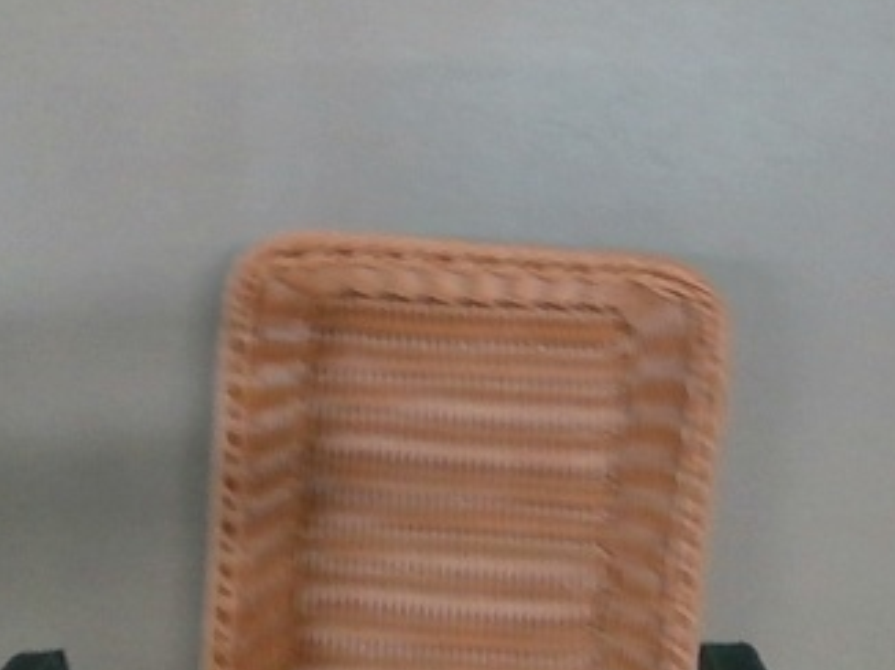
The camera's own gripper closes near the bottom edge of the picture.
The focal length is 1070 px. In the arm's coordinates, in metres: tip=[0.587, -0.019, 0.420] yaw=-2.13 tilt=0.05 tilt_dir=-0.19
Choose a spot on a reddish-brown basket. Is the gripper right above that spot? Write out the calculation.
Reddish-brown basket: pixel (462, 575)
Going straight down, the gripper lands at: (443, 338)
Offset right in the picture: about 0.009 m
Offset up in the picture: about -0.129 m
Picture right, in the arm's axes = (cos(yaw), sin(yaw)) = (cos(-2.13), sin(-2.13)) = (-0.531, -0.848)
Picture up, in the arm's axes = (-sin(yaw), cos(yaw)) = (0.848, -0.531)
Move = offset right * picture right + offset up * picture up = 0.009 * (-0.531, -0.848) + (-0.129) * (0.848, -0.531) = (-0.114, 0.061) m
Goal = tip + move = (0.587, -0.019) + (-0.114, 0.061) = (0.473, 0.042) m
Distance to move = sqrt((-0.114)^2 + 0.061^2) = 0.129 m
Lined up (within 0.02 m)? 0.129 >= 0.02, so no
